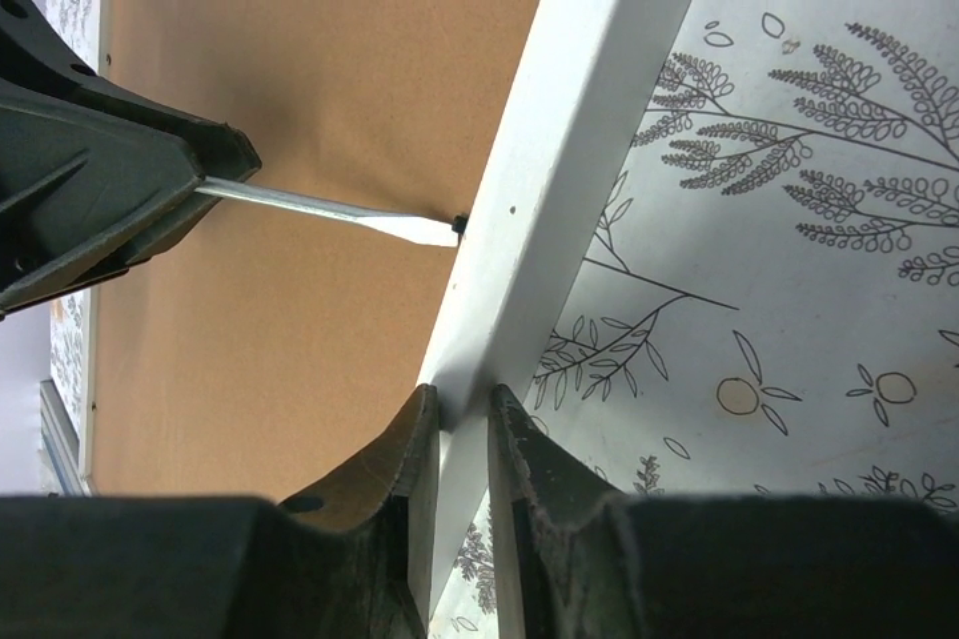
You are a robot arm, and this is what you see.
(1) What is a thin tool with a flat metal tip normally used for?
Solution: It is normally used for turning screws or prying things open.
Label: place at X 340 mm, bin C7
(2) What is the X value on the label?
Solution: 340 mm
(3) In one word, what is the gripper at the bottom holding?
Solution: Frame
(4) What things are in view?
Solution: There are dark grippers, a flat-tipped metal tool, a brown board with a white frame, and a white surface printed with leaves and oranges.
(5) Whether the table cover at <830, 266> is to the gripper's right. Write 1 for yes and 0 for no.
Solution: 1
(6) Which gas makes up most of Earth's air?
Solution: Nitrogen
